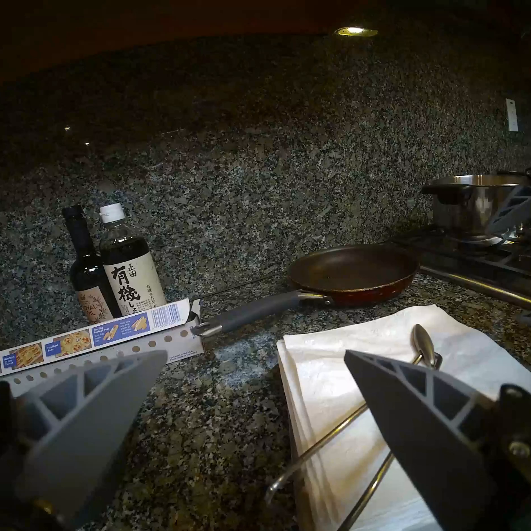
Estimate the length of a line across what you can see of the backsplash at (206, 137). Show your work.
True size ≈ 44.0 cm
Opposite edges: (181, 43), (246, 280)
Size in the image = √((246 - 181)² + (280 - 43)²) = 246 px
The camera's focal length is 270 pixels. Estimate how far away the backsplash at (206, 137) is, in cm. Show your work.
Depth = focal length · true size / size in the image = 270 · 44.0 / 246 = 48.3 cm
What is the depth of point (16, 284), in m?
0.412
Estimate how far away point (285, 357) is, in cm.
23.9
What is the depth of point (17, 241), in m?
0.397
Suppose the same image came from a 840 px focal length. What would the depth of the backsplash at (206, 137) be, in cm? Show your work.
Depth = focal length · true size / size in the image = 840 · 44.0 / 246 = 150.2 cm
